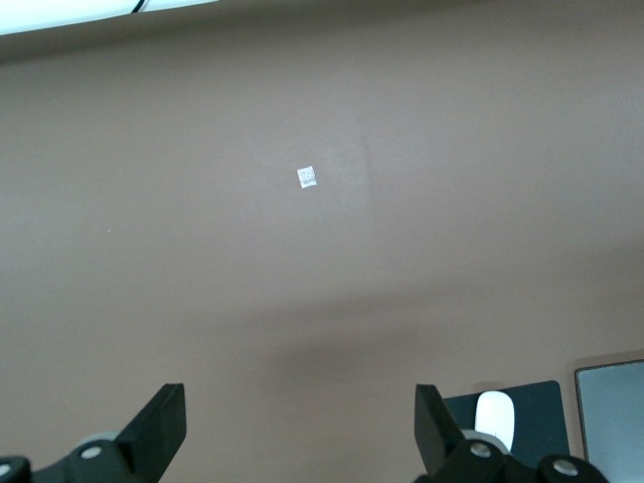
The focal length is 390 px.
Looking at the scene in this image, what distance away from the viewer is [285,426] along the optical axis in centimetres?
62.7

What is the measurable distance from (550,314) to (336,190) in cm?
38.5

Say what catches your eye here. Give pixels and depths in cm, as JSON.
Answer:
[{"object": "small white scrap", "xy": [309, 177], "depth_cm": 59.9}]

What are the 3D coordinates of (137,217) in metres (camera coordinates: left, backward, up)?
(0.296, -0.611, 0.044)

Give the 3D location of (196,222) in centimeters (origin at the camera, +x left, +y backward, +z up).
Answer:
(20.1, -60.9, 3.6)

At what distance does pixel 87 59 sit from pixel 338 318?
0.558 metres

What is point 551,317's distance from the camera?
1.978ft

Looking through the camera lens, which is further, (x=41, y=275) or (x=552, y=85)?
(x=41, y=275)

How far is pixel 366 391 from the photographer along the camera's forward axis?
619mm

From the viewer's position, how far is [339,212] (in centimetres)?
60.2

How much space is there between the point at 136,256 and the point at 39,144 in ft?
0.758

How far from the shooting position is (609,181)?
58.6 cm

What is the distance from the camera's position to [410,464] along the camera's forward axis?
624 millimetres

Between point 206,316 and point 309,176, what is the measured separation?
0.898ft

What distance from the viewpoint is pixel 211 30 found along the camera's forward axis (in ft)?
1.927

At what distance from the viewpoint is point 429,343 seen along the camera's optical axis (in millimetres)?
611

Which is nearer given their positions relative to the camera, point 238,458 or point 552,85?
point 552,85
